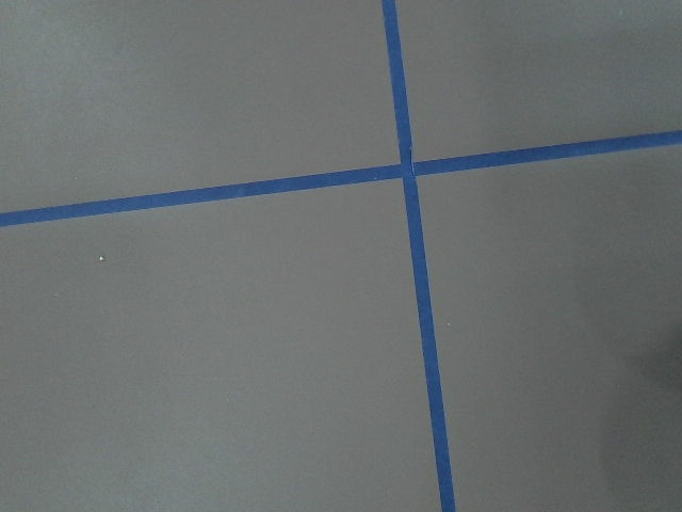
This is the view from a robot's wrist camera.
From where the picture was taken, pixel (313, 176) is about 36.3 centimeters away.
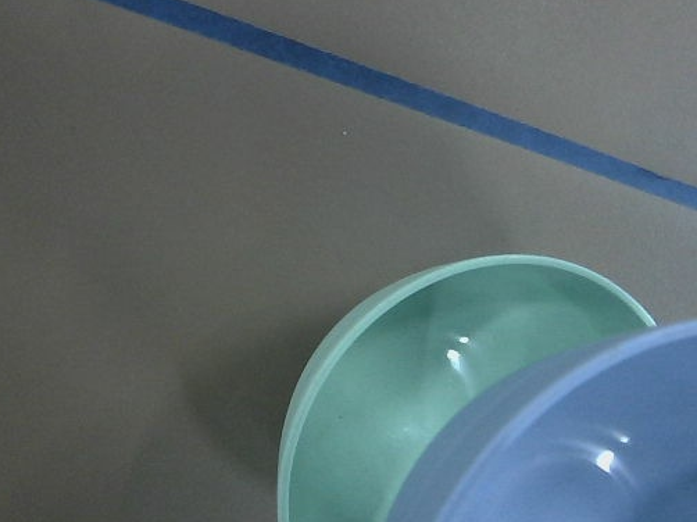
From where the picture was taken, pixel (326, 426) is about 23.7 centimeters away.
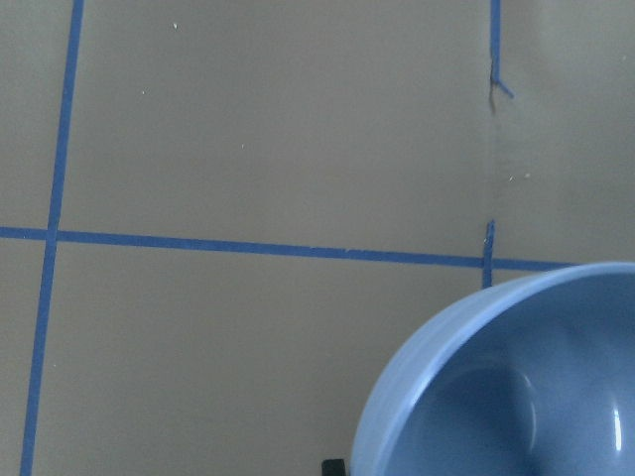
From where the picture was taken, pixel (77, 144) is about 42.9 centimeters away.
